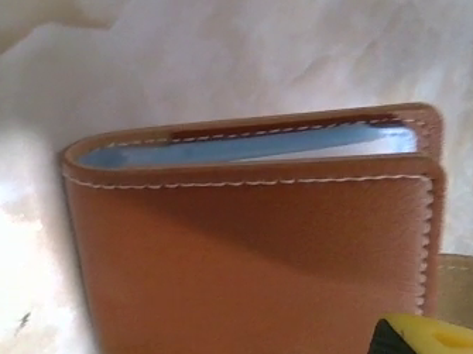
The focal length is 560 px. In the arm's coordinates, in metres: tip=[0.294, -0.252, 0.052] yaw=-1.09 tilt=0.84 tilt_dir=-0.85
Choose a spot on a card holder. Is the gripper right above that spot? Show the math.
Card holder: pixel (246, 255)
Going straight down, the gripper lands at: (31, 260)
Gap right in the image ≈ 0.024 m
Gap up in the image ≈ 0.005 m
Image right, in the arm's axes = (cos(yaw), sin(yaw)) = (cos(-1.09), sin(-1.09)) = (0.462, -0.887)
Image up, in the arm's axes = (-sin(yaw), cos(yaw)) = (0.887, 0.462)
Move = gap right × image right + gap up × image up = 0.024 × (0.462, -0.887) + 0.005 × (0.887, 0.462) = (0.016, -0.019) m
Goal = tip + move = (0.294, -0.252) + (0.016, -0.019) = (0.310, -0.271) m
Distance to move = √(0.016² + (-0.019)²) = 0.025 m
Lined up (within 0.02 m)? 0.025 ≥ 0.02, so no
